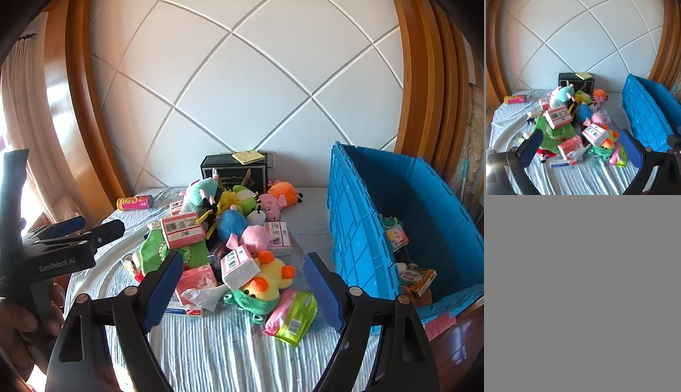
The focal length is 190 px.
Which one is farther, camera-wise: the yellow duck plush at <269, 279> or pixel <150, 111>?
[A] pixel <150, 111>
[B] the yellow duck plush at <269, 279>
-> [A]
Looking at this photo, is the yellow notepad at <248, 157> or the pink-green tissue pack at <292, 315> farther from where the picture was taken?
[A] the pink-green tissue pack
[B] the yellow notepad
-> [B]
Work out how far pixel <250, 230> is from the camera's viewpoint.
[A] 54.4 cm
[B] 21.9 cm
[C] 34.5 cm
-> [A]
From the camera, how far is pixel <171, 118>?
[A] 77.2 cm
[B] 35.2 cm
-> [A]
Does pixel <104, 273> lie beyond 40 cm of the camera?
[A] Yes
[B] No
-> [A]
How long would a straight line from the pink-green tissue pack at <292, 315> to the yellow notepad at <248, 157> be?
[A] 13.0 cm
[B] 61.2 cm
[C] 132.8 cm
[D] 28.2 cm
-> [B]
